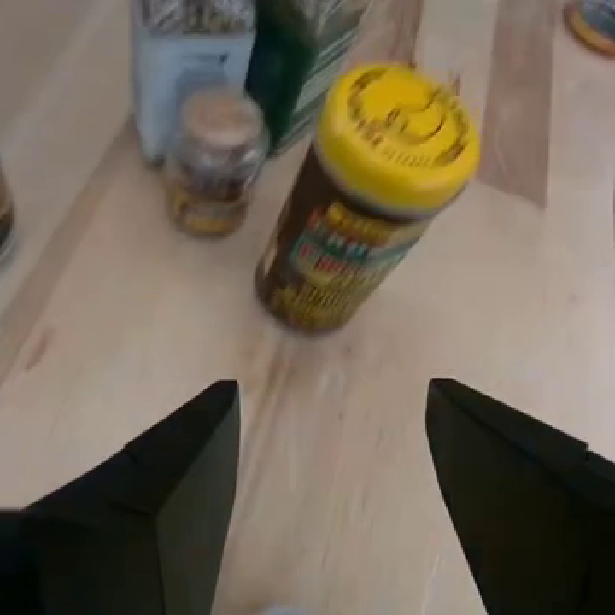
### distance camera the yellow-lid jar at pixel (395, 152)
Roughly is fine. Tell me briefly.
The yellow-lid jar at pixel (395, 152) sits 7 inches from the camera.

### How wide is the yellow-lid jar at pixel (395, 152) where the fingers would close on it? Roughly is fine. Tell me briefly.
To grasp the yellow-lid jar at pixel (395, 152), the gripper must open about 2 inches.

